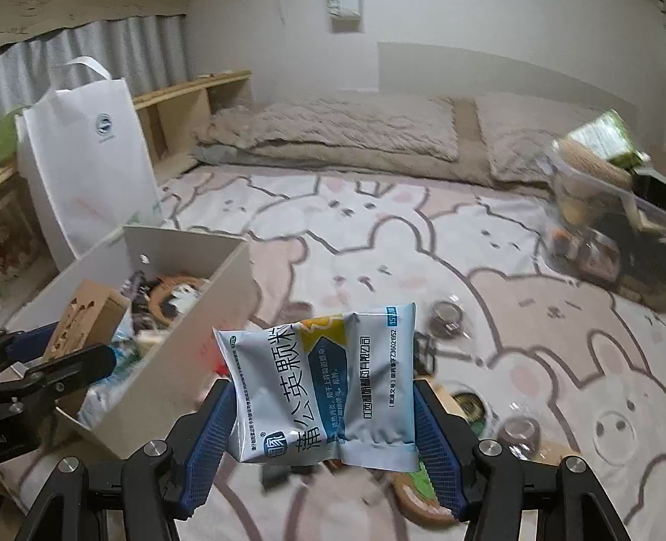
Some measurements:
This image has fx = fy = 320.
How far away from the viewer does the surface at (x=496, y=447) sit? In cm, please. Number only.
6.8
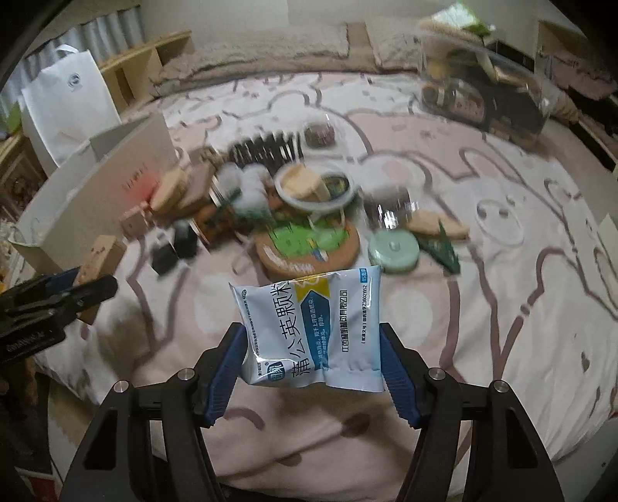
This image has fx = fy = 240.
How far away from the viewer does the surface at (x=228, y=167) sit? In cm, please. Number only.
24.9
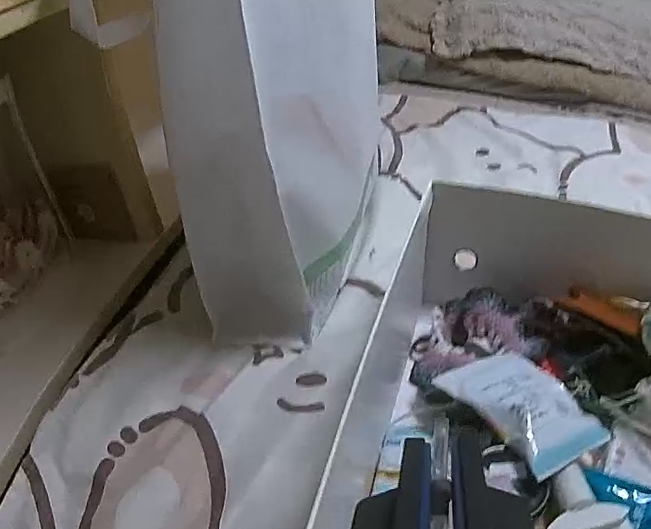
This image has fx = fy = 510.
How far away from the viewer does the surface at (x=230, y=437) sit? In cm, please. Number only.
32.3
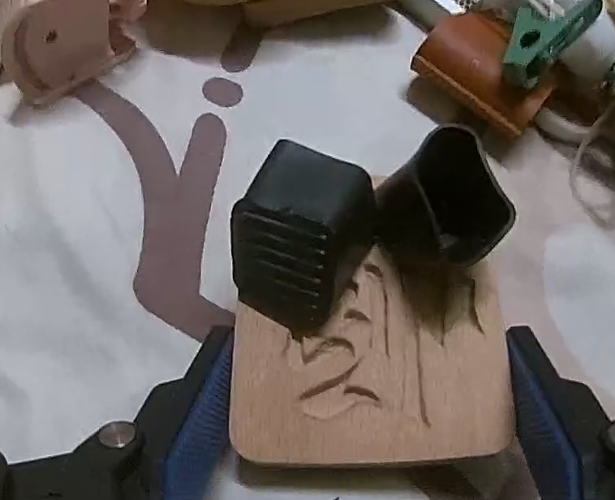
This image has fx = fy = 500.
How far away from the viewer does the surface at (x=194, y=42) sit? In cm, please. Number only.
16.6
